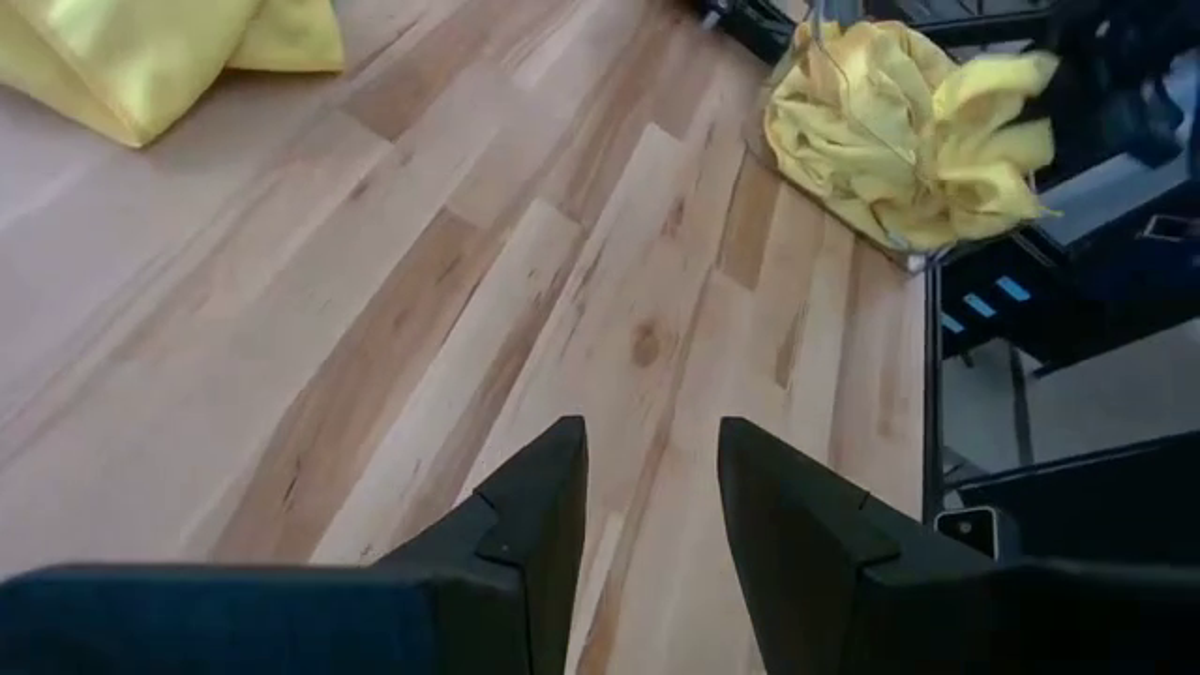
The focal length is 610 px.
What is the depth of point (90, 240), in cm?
26.8
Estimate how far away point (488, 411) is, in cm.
32.4
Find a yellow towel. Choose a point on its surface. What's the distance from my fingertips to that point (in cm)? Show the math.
Where the fingertips would meet: pixel (660, 449), depth ~ 11.0 cm
Yellow towel: pixel (893, 141), depth ~ 49.0 cm
Forward = object depth - fingertip depth = 49.0 - 11.0 = 38.0 cm
Right of the fingertips ~ 22.5 cm
Down from the fingertips ~ -18.3 cm
Straight-line distance = sqrt(forward**2 + right**2 + down**2) = sqrt(38.0**2 + 22.5**2 + (-18.3)**2) = 47.8 cm
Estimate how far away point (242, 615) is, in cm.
3.5
